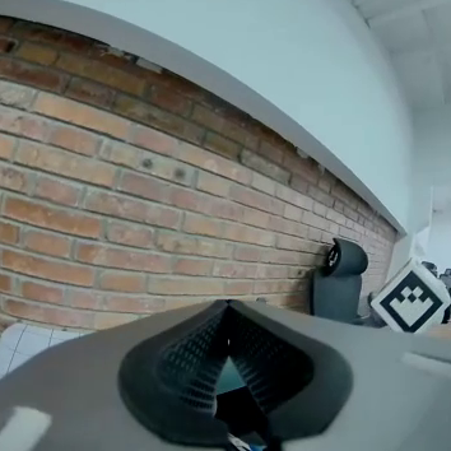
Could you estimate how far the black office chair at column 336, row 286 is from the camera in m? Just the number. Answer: 0.750
